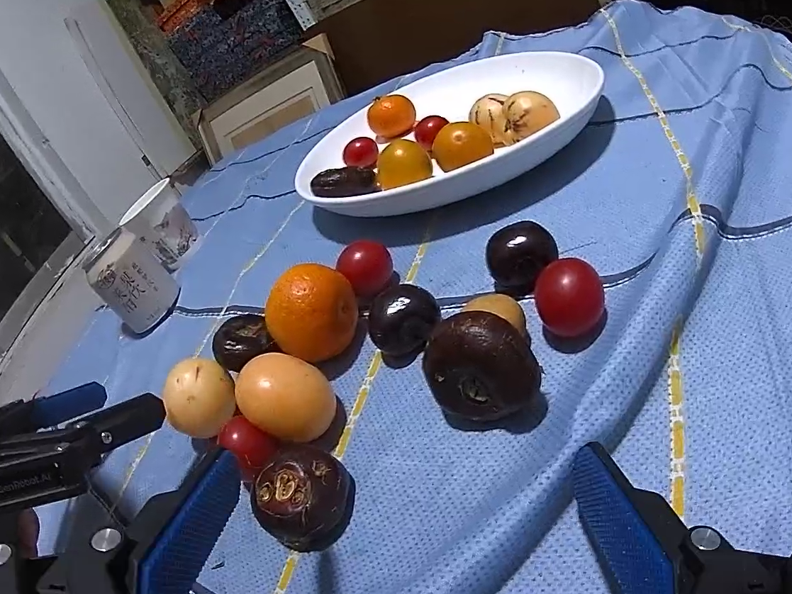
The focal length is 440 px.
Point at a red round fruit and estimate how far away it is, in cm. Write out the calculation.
Location: (569, 288)
Opposite edges: (560, 258), (578, 336)
Size in pixels = sqrt((578 - 560)^2 + (336 - 258)^2) = 80 px
Real size: about 3.0 cm
Depth = focal length * real size / size in pixels = 440 * 3.0 / 80 = 16.5 cm
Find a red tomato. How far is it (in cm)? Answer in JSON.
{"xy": [364, 262], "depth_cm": 22.2}
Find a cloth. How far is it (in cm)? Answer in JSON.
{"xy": [778, 371], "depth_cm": 11.2}
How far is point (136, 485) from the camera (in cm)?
22.0
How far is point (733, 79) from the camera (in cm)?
20.2
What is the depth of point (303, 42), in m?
1.180
